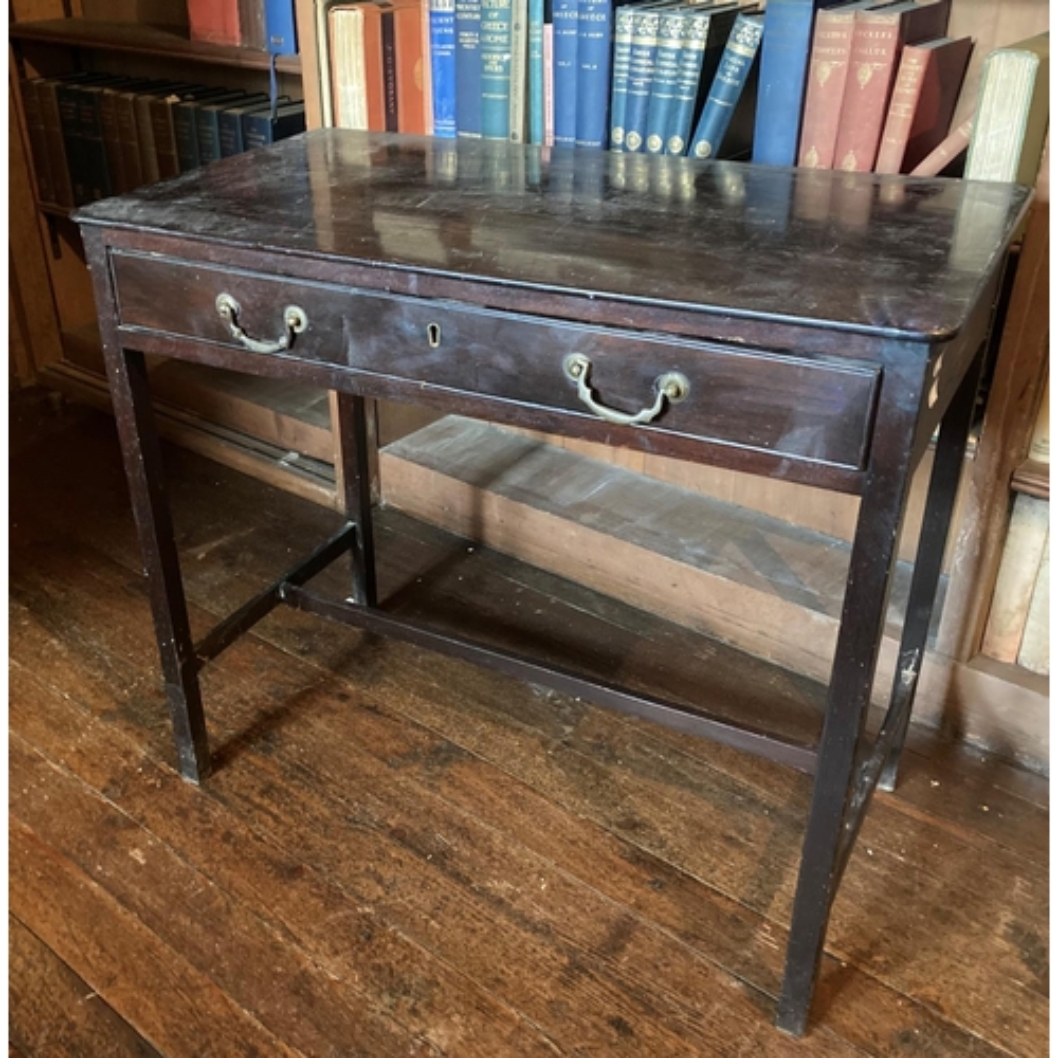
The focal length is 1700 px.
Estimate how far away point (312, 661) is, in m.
2.286
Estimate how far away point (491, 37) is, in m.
2.109
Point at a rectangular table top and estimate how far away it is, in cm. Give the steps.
Position in the image: (610, 223)
Opposite edges: (77, 214), (999, 257)
Apparent size = √((999 - 77)² + (257 - 214)²) = 923 px
True size ≈ 92.2 cm
Depth = focal length · true size / apparent size = 1700 · 92.2 / 923 = 169.8 cm
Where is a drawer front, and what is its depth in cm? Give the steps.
Position in the image: (521, 356)
Opposite edges: (121, 286), (870, 420)
Apparent size = √((870 - 121)² + (420 - 286)²) = 761 px
True size ≈ 70.9 cm
Depth = focal length · true size / apparent size = 1700 · 70.9 / 761 = 158.4 cm
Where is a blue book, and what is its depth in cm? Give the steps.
Position in the image: (726, 85)
Opposite edges: (701, 157), (754, 15)
Apparent size = √((754 - 701)² + (157 - 15)²) = 152 px
True size ≈ 17.5 cm
Depth = focal length · true size / apparent size = 1700 · 17.5 / 152 = 195.7 cm
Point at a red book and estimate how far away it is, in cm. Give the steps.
Position in the image: (921, 102)
Opposite edges: (891, 172), (949, 39)
Apparent size = √((949 - 891)² + (172 - 39)²) = 145 px
True size ≈ 16.2 cm
Depth = focal length · true size / apparent size = 1700 · 16.2 / 145 = 189.9 cm
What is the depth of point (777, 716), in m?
2.164
